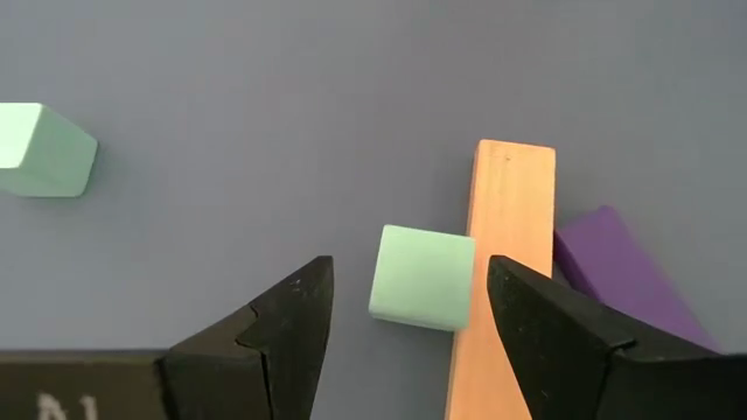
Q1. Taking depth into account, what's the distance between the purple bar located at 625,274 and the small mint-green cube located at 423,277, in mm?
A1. 71 mm

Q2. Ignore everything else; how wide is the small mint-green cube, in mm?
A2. 29 mm

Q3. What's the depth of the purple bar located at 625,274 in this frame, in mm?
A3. 127 mm

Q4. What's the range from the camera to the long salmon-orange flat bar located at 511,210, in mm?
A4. 134 mm

